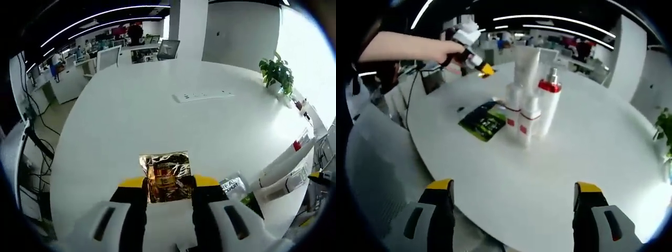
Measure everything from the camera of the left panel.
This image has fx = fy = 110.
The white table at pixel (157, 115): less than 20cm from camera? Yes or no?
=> No
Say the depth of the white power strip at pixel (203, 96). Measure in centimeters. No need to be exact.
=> 40cm
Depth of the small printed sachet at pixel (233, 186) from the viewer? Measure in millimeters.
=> 175mm
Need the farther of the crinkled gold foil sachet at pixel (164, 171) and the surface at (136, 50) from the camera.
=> The surface at (136, 50)
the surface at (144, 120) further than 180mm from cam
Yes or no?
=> Yes
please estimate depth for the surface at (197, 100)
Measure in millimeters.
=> 380mm
